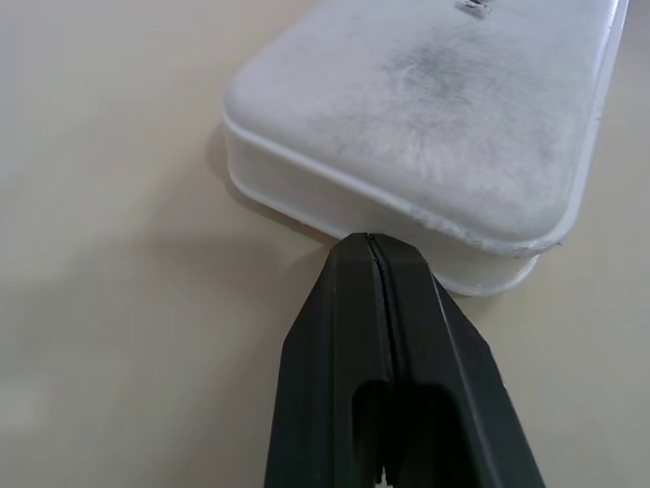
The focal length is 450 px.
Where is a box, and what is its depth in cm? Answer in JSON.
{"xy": [427, 93], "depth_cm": 9.7}
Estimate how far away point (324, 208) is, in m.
0.10
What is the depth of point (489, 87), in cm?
10.0
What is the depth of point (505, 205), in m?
0.08
